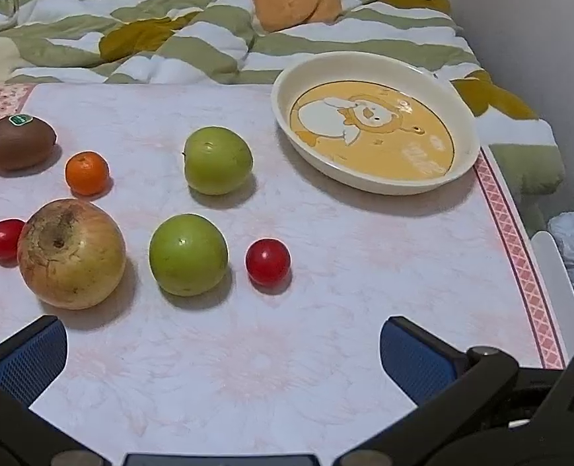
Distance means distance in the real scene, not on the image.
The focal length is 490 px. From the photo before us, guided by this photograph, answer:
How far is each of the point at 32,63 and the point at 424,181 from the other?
74.9cm

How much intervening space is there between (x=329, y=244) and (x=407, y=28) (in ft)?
2.58

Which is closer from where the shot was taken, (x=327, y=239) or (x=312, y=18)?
(x=327, y=239)

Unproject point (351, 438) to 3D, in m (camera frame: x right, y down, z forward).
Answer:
(0.042, 0.125, 0.282)

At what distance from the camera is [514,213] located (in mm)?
405

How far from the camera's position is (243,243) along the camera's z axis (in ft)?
1.21

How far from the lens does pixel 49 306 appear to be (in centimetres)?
31.0

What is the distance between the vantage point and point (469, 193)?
0.43 meters

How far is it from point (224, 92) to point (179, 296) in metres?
0.25

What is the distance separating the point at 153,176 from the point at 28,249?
0.14 metres

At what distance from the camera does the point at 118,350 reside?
0.30m

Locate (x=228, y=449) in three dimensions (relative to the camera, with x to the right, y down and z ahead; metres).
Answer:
(-0.031, 0.127, 0.268)

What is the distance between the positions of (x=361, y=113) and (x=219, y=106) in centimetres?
14.0

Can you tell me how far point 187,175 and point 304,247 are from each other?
10.6 centimetres

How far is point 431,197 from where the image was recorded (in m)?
0.42

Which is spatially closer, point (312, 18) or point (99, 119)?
point (99, 119)

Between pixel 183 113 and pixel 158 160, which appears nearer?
pixel 158 160

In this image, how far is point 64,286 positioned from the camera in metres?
0.28

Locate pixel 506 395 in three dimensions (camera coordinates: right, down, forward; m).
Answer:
(0.042, 0.031, 0.084)

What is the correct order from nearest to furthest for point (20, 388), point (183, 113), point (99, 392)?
1. point (20, 388)
2. point (99, 392)
3. point (183, 113)

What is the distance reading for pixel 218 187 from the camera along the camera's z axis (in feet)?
1.23

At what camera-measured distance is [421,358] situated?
116mm

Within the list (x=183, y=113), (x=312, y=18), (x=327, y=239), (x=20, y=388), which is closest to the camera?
(x=20, y=388)
